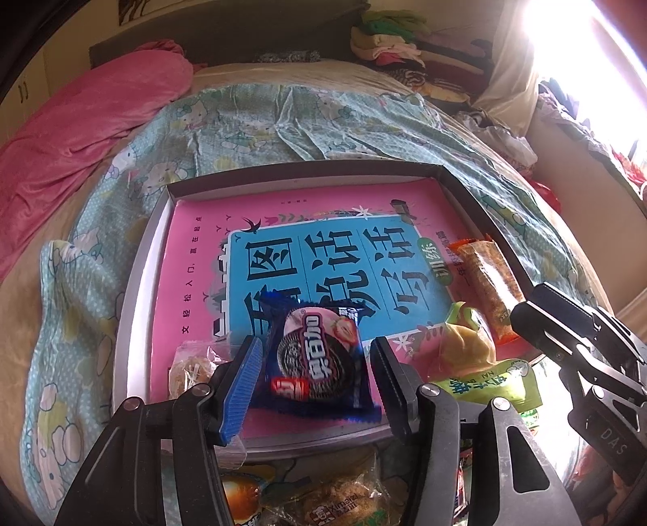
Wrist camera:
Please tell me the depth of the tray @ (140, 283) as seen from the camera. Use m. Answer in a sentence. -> The camera sees the tray @ (140, 283) at a depth of 0.148 m.
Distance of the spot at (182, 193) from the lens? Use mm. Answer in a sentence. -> Looking through the camera, the spot at (182, 193) is about 209 mm away.
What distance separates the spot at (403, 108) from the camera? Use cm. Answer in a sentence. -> From the viewpoint of this photo, the spot at (403, 108) is 45.0 cm away.
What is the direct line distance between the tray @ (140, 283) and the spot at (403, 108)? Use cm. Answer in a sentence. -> The direct distance between the tray @ (140, 283) and the spot at (403, 108) works out to 58.7 cm.
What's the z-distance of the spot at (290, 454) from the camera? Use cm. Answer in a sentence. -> The camera sees the spot at (290, 454) at a depth of 9.3 cm.
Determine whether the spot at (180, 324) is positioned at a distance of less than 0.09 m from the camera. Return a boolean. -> False
